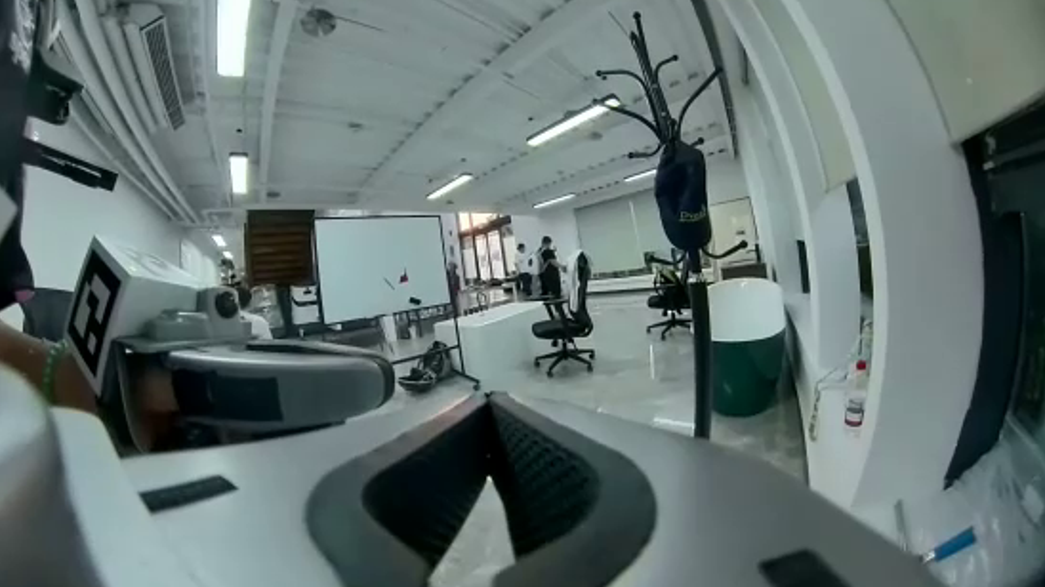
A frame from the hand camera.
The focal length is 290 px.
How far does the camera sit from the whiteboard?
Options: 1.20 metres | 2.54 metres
2.54 metres
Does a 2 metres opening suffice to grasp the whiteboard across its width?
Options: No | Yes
Yes
